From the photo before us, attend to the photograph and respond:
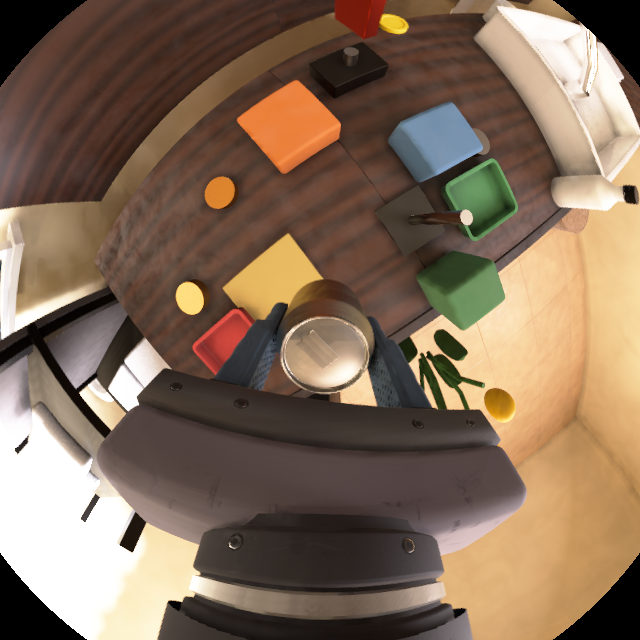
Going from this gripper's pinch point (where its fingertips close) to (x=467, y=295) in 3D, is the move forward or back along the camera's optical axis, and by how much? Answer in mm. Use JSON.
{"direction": "forward", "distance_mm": 59}

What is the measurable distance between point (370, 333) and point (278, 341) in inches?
2.33

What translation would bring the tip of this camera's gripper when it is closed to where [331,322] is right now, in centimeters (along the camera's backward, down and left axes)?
(7.1, 0.0, -0.2)

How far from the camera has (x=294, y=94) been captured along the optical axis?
227 millimetres

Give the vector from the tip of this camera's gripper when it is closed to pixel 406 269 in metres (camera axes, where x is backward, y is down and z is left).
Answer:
(-0.168, -0.087, -0.141)

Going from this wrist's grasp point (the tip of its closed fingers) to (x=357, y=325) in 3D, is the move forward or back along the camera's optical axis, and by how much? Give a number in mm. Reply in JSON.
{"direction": "back", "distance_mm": 68}

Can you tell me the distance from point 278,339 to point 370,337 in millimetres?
59

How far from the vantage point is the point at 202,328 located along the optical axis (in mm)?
425

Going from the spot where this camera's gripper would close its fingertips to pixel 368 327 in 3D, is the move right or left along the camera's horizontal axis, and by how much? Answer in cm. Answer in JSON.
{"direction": "right", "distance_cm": 2.6}

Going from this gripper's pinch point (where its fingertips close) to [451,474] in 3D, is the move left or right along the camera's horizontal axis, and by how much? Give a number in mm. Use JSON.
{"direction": "right", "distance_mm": 33}

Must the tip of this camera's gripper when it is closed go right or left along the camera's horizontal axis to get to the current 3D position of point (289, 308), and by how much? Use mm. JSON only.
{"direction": "left", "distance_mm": 25}

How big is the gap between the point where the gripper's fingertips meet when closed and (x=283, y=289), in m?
0.20

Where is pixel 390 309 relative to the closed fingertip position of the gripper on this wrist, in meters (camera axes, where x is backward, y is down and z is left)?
(-0.195, -0.020, -0.119)

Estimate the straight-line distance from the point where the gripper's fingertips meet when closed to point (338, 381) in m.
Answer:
0.07

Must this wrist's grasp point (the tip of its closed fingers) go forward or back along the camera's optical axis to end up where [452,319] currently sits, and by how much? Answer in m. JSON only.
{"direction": "forward", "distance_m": 0.094}

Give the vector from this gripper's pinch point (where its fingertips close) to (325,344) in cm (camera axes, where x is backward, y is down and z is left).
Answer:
(6.7, 1.3, 0.1)

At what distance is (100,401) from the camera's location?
3.576 feet

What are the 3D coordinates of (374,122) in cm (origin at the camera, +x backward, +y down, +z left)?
(-28.7, -32.0, -8.8)

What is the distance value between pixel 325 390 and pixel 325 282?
0.279 ft

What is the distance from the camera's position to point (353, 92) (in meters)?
0.27
